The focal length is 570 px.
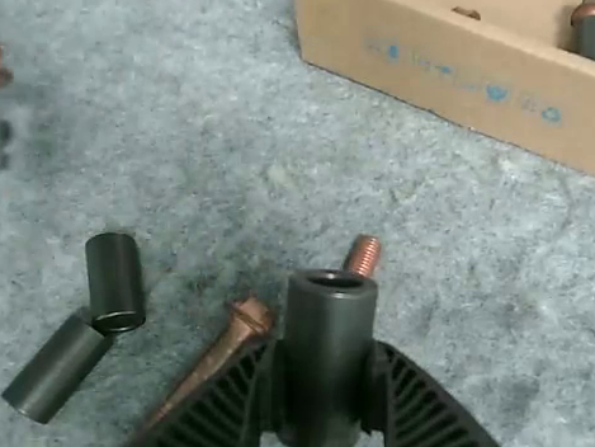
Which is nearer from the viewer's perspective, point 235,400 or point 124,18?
point 235,400

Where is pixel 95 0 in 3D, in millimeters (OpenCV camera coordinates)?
(-99, -109, 300)

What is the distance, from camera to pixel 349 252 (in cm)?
21.9

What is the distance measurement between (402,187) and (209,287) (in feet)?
0.281

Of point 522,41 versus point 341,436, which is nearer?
point 341,436

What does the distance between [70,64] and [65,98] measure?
2.0 centimetres

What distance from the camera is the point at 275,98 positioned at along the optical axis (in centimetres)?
26.0

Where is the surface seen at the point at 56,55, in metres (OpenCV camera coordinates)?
(-0.112, -0.078, 0.284)

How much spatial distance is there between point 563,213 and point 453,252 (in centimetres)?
4.7

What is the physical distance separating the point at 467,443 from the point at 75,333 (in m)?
0.151

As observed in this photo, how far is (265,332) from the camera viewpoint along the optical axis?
0.657 feet

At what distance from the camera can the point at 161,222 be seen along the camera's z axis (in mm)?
234

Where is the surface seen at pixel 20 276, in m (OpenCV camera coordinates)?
(-0.105, 0.020, 0.229)

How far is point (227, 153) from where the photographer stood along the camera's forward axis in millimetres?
248

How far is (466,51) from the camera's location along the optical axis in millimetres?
208

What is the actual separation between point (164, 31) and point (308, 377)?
21.9 centimetres

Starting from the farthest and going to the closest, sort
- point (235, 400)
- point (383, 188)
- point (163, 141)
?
1. point (163, 141)
2. point (383, 188)
3. point (235, 400)

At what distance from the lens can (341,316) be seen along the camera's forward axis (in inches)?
4.48

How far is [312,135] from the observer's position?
0.813ft

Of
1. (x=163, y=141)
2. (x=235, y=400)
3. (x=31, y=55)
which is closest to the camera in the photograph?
(x=235, y=400)

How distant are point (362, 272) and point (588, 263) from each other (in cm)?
8.6

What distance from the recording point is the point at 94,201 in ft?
0.796

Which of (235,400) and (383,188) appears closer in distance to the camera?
(235,400)
